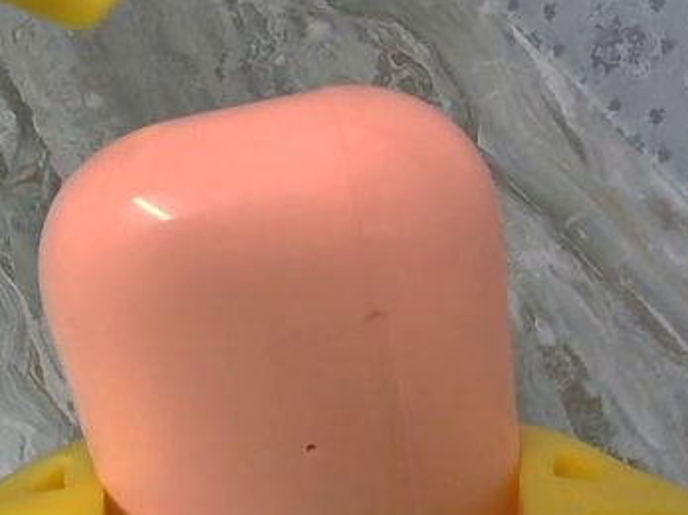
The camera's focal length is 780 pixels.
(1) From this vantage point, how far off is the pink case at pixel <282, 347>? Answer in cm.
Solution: around 6.7 cm
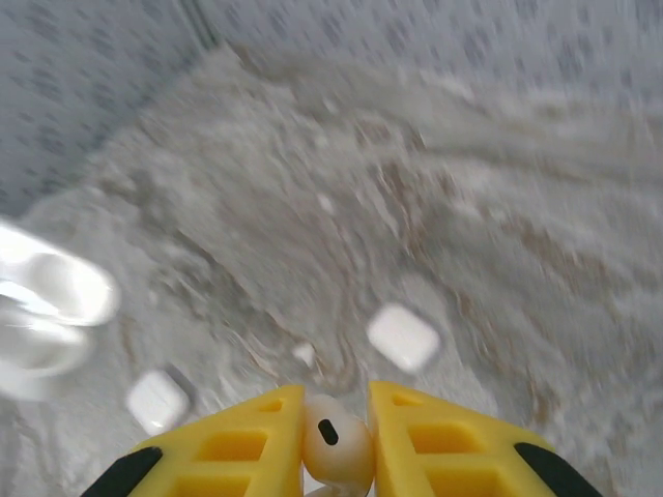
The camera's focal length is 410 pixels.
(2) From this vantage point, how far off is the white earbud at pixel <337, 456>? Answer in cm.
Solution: around 7.8 cm
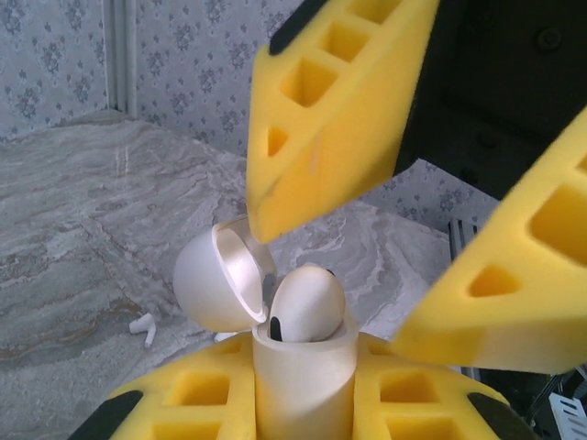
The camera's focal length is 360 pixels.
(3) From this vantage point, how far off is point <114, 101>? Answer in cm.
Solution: around 75.9 cm
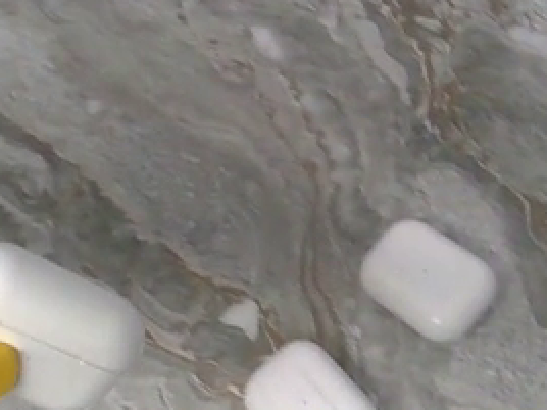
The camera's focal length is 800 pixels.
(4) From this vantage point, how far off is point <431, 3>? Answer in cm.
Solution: around 47.3 cm
